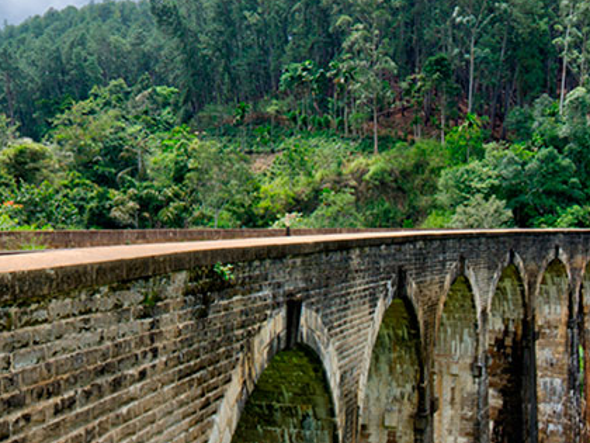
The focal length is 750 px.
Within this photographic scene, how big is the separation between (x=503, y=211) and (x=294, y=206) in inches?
427

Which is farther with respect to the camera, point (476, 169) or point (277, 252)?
point (476, 169)

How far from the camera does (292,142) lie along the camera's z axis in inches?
1700

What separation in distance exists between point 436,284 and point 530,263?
390 centimetres

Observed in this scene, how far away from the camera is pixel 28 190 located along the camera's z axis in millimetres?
33989

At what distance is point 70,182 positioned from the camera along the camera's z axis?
1471 inches

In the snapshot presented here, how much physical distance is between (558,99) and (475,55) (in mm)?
5551

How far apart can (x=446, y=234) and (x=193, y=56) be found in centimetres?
4942

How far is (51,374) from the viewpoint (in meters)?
3.72

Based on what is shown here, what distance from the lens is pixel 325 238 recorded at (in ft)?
24.1

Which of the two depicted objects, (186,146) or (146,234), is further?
(186,146)

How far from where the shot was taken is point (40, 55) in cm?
7069

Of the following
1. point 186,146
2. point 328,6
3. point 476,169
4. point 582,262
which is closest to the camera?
point 582,262

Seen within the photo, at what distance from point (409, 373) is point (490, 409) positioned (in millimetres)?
4088

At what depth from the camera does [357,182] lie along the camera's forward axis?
122 feet

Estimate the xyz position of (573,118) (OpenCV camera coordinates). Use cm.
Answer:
(1322, -483, 3428)

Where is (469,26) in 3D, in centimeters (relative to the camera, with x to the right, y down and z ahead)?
(1064, -1157, 4477)

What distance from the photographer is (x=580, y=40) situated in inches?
1588

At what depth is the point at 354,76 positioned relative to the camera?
146 feet

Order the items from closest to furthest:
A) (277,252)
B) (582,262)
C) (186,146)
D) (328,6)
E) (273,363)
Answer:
(277,252) < (273,363) < (582,262) < (186,146) < (328,6)

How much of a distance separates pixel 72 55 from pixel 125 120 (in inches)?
803

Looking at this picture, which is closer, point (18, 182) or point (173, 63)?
point (18, 182)

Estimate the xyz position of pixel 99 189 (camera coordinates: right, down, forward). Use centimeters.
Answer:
(-902, -140, 3760)
